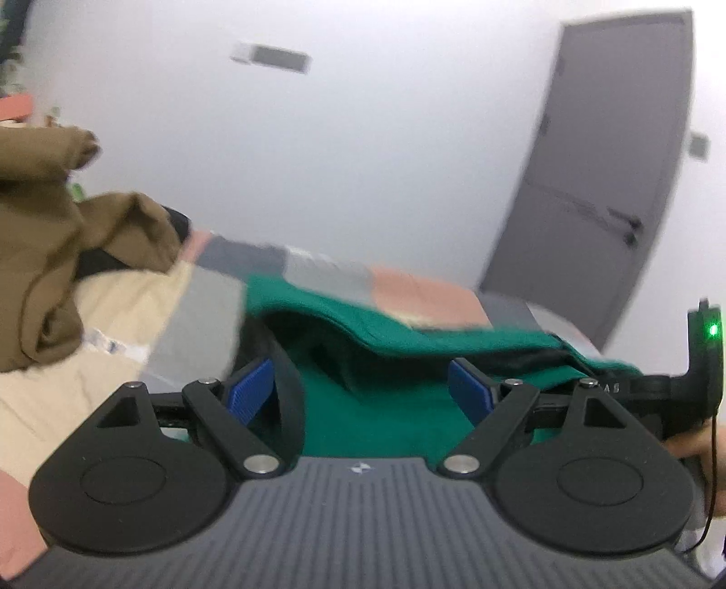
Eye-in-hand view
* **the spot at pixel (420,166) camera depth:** 1.7 m
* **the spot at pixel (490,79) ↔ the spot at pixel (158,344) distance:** 1.9 m
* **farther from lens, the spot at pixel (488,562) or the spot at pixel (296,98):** the spot at pixel (296,98)
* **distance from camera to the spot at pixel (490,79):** 1.5 m
